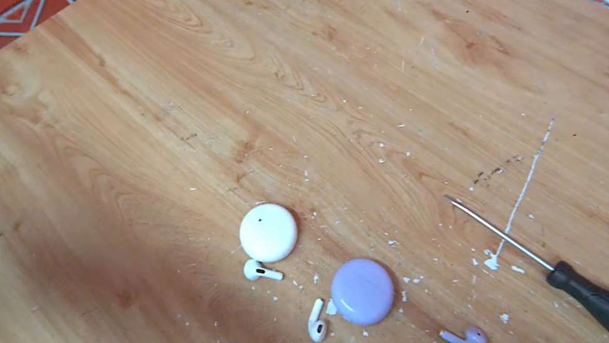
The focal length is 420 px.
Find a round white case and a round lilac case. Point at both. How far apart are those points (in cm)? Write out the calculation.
Round white case: at (268, 232), depth ~ 35.9 cm
Round lilac case: at (362, 291), depth ~ 33.1 cm
Offset in the image plane ~ 8.6 cm
Depth offset = 35.9 - 33.1 = 2.8 cm
Total distance = sqrt(offset in the image plane**2 + depth offset**2) = sqrt(8.6**2 + 2.8**2) = 9.0 cm
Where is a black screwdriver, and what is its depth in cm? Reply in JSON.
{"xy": [603, 308], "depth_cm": 32.0}
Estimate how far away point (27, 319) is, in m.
0.350
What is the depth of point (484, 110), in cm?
43.8
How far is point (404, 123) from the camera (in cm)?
43.4
